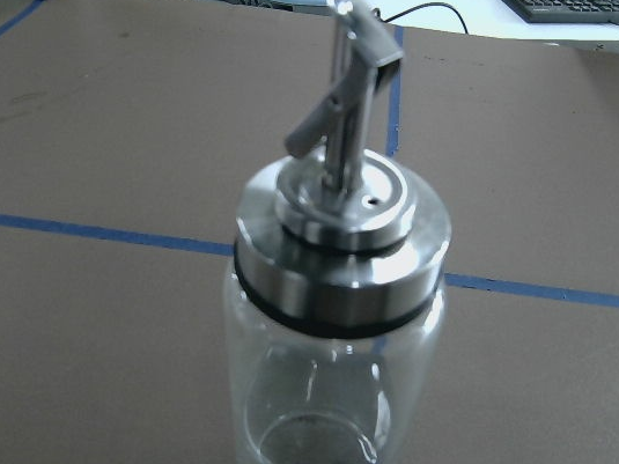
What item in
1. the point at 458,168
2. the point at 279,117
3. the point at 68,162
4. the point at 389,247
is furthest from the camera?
the point at 279,117

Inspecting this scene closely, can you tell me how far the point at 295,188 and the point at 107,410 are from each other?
0.195 metres

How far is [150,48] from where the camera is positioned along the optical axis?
547 mm

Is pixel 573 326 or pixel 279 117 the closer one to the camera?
pixel 573 326

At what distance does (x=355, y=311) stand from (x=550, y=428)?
0.673 feet

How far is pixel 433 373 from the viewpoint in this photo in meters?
0.286

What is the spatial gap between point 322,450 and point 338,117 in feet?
0.314

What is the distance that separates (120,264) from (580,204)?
0.335m

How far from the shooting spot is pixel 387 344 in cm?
12.6

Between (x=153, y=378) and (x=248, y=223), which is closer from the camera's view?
(x=248, y=223)

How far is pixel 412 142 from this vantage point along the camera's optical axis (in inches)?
17.80

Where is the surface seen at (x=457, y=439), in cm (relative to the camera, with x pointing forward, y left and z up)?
(26.0, -7.3, -10.2)

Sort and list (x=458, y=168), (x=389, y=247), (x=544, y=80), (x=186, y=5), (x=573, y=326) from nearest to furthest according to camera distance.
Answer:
(x=389, y=247)
(x=573, y=326)
(x=458, y=168)
(x=544, y=80)
(x=186, y=5)

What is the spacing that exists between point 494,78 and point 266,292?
0.509 metres

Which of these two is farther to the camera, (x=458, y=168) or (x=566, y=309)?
(x=458, y=168)

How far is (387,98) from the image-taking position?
1.660 feet

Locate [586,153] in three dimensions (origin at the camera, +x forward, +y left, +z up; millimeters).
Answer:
(460, -242, 69)

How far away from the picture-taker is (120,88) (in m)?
0.484

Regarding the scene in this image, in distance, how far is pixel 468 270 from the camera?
34.6 centimetres

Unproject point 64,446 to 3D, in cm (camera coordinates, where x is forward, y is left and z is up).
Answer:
(24.6, 11.2, -9.8)

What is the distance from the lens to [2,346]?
0.929ft

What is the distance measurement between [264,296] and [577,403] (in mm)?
231

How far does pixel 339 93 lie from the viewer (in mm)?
105
